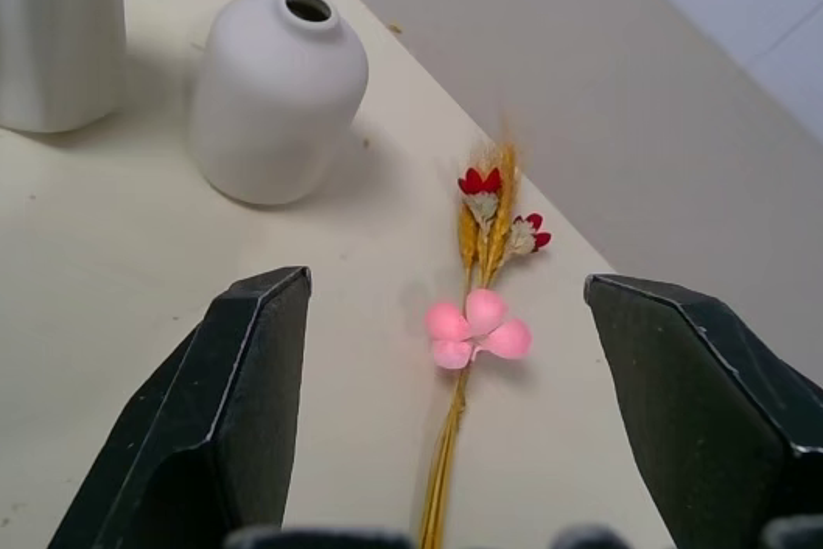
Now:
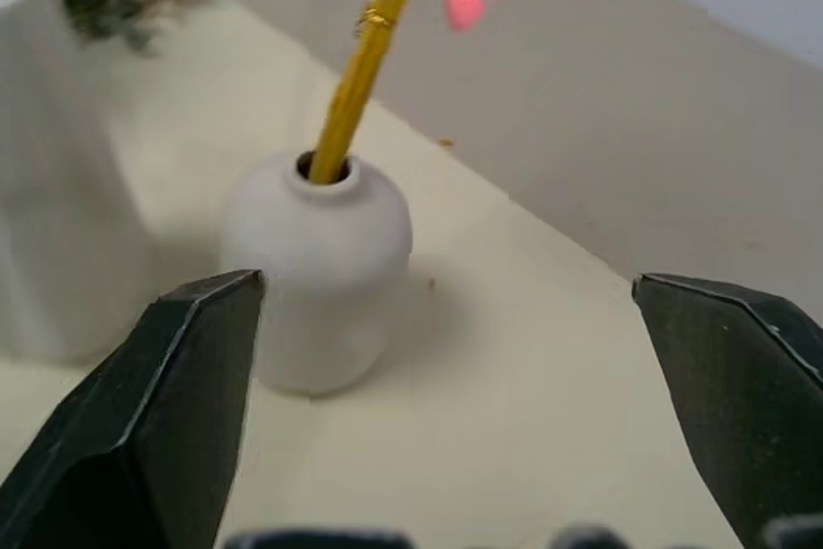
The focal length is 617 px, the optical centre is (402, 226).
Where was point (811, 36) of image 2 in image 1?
[720, 14]
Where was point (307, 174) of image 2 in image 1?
[292, 9]
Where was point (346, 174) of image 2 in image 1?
[325, 17]
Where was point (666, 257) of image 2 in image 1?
[559, 166]
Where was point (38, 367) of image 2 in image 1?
[13, 137]
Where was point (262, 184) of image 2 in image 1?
[251, 10]
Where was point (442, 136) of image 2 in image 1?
[393, 22]
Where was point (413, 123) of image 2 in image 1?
[369, 5]
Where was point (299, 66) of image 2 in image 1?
out of view
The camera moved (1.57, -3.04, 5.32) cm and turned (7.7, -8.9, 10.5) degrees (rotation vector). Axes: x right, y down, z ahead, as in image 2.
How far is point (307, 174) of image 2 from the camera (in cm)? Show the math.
Match in image 1: (292, 9)
Lens distortion: small
Corrected for the turn = (292, 9) rotated by (-7.7, 8.9, -10.5) degrees = (363, 115)
Parallax in y = 115 - 174 = -59 px
Pixels from centre = 115 - 226 = -111 px
Depth = (focal length * move down - pixels from centre * move ahead) / parallax = (617 * (-3.04) - (-111) * 5.32) / (-59) = (-1875.68 - (-590.52)) / (-59) = -1285.16 / (-59) = 21.8 cm
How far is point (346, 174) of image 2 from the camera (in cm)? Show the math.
Match in image 1: (325, 17)
Lens distortion: small
Corrected for the turn = (325, 17) rotated by (-7.7, 8.9, -10.5) degrees = (394, 115)
Parallax in y = 115 - 174 = -59 px
Pixels from centre = 115 - 226 = -111 px
Depth = (focal length * move down - pixels from centre * move ahead) / parallax = (617 * (-3.04) - (-111) * 5.32) / (-59) = (-1875.68 - (-590.52)) / (-59) = -1285.16 / (-59) = 21.8 cm
